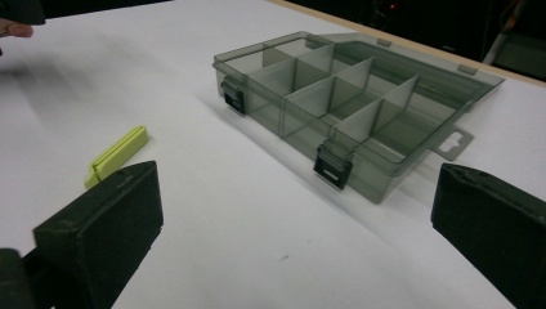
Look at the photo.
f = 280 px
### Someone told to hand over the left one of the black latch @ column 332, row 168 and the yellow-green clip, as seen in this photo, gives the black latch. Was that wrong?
Yes

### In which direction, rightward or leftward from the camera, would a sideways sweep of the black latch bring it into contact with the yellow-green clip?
Leftward

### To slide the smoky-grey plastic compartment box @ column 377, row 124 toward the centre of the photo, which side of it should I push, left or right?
Right

